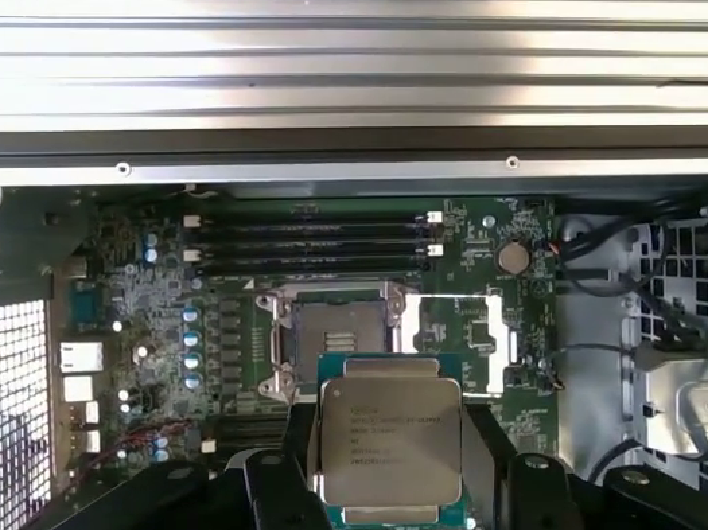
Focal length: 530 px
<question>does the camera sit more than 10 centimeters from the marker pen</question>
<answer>not visible</answer>
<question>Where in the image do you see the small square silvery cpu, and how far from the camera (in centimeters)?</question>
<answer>(x=389, y=443), 15.9 centimeters</answer>
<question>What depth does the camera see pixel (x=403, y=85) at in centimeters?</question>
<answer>36.3 centimeters</answer>
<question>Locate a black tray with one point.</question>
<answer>no black tray in this image</answer>
